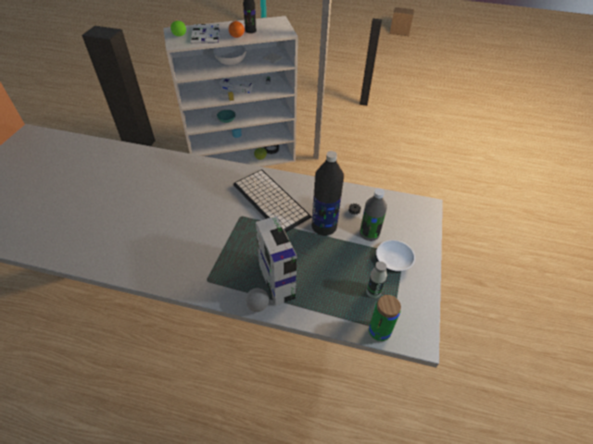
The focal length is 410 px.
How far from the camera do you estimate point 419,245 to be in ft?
4.42

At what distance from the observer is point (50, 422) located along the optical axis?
1.63 m

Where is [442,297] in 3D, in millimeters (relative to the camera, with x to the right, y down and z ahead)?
(726, 375, 2039)

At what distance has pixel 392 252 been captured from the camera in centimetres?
131.9

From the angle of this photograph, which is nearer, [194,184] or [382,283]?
[382,283]

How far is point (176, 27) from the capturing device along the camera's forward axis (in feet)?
6.59

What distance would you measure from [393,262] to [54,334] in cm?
157.7

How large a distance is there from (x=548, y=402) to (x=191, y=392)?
4.902ft

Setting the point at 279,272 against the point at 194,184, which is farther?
the point at 194,184

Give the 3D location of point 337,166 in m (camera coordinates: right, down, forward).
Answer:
(0.119, -0.162, 1.184)

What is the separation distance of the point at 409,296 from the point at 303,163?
1.62 metres

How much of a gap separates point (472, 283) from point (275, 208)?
123.5 centimetres

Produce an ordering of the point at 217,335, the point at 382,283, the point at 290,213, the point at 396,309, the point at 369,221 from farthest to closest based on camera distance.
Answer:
the point at 217,335 > the point at 290,213 > the point at 369,221 > the point at 382,283 > the point at 396,309

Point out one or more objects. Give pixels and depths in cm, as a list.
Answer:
- keyboard (271, 200): 144.8 cm
- jar (384, 317): 102.6 cm
- box (276, 260): 103.6 cm
- bottle (327, 195): 122.5 cm

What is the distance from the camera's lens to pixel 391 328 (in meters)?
1.07

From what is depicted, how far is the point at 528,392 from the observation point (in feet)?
5.70

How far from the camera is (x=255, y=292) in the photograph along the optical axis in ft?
3.75

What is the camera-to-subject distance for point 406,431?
1.63 meters
